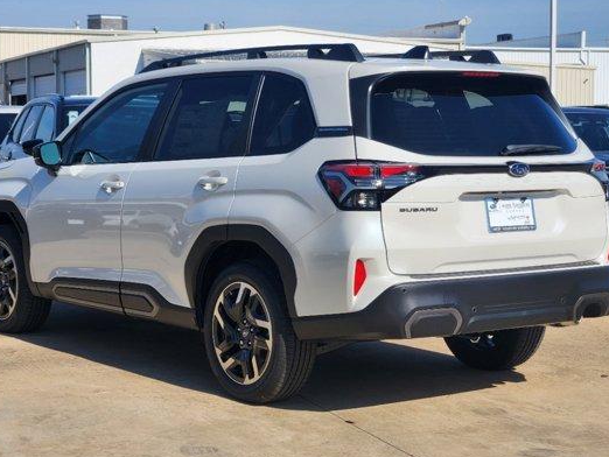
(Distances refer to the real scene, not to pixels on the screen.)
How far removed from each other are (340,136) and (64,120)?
879cm

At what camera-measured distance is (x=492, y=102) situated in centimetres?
673

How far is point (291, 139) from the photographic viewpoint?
6606 mm

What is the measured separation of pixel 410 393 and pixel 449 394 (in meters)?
0.23

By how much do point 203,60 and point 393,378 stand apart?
2.50 meters

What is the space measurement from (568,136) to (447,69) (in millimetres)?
868

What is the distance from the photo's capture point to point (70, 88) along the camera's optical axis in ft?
118

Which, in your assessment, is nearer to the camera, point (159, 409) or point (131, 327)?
point (159, 409)

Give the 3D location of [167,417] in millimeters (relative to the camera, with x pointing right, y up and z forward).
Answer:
(-729, -1008, 6509)

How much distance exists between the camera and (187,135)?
24.2 ft

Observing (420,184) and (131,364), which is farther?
(131,364)

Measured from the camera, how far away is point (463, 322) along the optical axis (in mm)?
6290

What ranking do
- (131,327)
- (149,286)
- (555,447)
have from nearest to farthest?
(555,447) → (149,286) → (131,327)

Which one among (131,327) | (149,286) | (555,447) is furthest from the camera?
(131,327)

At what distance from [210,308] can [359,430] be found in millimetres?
1210

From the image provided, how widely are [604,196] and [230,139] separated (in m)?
2.16

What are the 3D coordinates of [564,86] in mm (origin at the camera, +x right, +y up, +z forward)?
(9619, 5253, 45328)

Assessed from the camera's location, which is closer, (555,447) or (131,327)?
(555,447)

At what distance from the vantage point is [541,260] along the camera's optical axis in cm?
660

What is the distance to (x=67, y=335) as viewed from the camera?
29.7 ft

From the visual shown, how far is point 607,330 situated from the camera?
9.36m

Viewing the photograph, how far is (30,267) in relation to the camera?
852 cm

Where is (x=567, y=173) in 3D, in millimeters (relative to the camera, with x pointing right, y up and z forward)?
(1445, 304, 6724)
